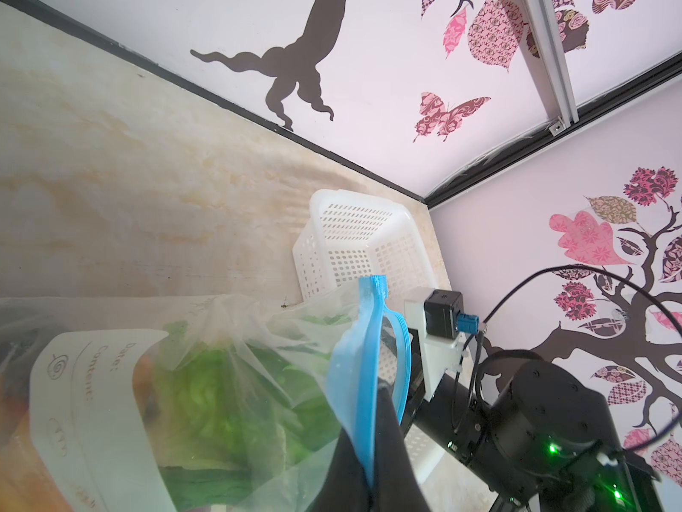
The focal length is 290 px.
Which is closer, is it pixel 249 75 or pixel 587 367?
pixel 249 75

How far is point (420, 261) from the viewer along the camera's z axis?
525 mm

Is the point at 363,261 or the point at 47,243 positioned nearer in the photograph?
the point at 47,243

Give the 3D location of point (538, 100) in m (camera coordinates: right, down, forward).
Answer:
(0.471, -0.346, 0.622)

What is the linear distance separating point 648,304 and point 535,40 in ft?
1.85

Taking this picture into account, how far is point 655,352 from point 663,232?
23.9 cm

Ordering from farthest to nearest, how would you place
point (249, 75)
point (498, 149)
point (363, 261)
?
point (498, 149), point (363, 261), point (249, 75)

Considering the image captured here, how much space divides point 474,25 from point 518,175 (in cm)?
45.1

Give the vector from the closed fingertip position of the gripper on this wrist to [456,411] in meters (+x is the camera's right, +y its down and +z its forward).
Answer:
(0.099, 0.087, 0.164)

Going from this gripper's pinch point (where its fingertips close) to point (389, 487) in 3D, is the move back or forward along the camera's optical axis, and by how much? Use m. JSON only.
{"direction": "back", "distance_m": 0.036}

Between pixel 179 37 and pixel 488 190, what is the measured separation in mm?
793

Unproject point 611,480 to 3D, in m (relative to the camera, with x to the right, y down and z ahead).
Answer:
(0.190, 0.147, 0.188)

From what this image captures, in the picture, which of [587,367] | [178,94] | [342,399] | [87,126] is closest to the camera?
[342,399]

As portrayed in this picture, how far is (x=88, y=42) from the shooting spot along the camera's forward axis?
0.35 meters

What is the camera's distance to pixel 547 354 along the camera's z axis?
680 mm

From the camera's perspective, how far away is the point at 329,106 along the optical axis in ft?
1.79

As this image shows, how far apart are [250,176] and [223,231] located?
10.5cm

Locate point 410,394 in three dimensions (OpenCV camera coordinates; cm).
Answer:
(6.6, 11.9, 26.4)

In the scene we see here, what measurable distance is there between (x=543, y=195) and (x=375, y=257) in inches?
20.30

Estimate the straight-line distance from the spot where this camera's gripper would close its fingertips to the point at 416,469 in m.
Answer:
0.32

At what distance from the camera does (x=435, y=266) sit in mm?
785

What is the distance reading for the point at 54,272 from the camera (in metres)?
0.27

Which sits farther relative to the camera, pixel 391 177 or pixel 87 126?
pixel 391 177

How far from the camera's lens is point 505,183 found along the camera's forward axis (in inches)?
30.93

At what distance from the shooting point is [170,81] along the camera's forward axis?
0.41 m

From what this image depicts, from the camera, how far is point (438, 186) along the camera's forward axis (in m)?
0.91

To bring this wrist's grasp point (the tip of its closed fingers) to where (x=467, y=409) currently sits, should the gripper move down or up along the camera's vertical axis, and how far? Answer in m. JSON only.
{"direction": "down", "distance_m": 0.085}
